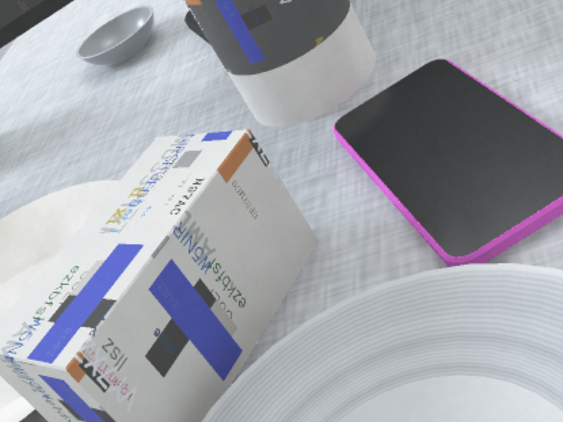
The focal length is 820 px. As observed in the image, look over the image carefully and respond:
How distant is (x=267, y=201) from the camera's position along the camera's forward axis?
1.214ft

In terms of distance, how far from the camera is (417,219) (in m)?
0.364

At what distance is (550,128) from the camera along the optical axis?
0.368 meters

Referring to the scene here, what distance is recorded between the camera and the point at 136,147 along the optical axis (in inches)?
23.07

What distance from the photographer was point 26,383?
327 millimetres

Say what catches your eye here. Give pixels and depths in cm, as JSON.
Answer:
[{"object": "box", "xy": [156, 299], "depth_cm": 32.0}, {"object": "bowl", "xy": [117, 34], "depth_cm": 77.4}]

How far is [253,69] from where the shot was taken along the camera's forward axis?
1.577ft

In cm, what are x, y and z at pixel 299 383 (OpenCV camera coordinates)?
(0.7, 6.7, 31.8)

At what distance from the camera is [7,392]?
0.423 meters

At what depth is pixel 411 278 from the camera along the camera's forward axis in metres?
0.324

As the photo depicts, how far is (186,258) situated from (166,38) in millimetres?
440

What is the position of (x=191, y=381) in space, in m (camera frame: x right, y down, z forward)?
(-0.036, 0.070, 0.335)
